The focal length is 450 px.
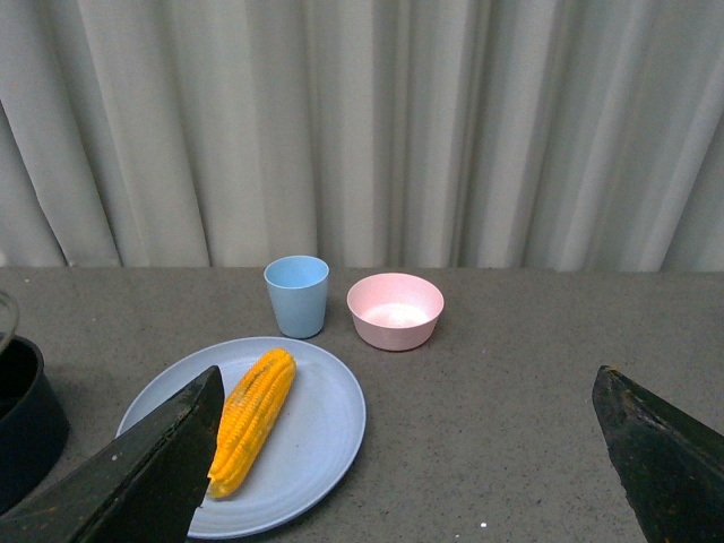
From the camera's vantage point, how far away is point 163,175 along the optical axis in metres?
0.635

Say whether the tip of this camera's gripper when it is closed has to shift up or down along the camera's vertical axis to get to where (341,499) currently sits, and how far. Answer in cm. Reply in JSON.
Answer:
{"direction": "down", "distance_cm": 16.4}

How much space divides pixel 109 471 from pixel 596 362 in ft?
1.825

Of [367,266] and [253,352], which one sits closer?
[253,352]

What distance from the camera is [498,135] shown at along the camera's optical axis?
0.639 metres

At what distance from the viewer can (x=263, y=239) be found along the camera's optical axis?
698 millimetres

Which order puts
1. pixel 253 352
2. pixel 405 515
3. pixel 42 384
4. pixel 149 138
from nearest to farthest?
pixel 405 515
pixel 42 384
pixel 253 352
pixel 149 138

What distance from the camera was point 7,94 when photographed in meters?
0.556

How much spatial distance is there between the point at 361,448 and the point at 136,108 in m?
0.506

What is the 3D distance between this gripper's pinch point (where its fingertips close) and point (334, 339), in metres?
0.467

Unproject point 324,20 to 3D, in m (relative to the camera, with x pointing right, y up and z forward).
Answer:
(-0.049, 0.322, 0.562)

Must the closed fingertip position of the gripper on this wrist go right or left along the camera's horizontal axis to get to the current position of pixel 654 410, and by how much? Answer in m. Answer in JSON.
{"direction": "right", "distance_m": 0.046}

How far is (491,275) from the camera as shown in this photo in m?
0.707

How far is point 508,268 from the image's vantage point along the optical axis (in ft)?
2.376

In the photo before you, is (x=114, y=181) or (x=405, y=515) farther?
(x=114, y=181)

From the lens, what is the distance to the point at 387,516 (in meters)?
0.363

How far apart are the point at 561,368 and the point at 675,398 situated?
0.115 meters

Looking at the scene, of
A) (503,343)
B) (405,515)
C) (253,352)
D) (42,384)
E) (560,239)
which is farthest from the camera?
(560,239)

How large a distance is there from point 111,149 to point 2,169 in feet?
0.498

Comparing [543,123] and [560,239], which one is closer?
[543,123]

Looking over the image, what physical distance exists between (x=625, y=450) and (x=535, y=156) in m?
0.629

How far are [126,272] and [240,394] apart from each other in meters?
0.413

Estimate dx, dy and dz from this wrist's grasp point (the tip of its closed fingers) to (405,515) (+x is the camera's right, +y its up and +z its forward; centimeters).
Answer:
(2.7, -17.1, 26.3)

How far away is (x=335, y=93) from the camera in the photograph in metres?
0.605

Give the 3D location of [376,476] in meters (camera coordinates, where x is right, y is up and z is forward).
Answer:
(0.012, -0.176, 0.394)

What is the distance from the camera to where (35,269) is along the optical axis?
71.6 cm

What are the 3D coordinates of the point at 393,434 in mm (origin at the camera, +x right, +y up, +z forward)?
(29, -152, 433)
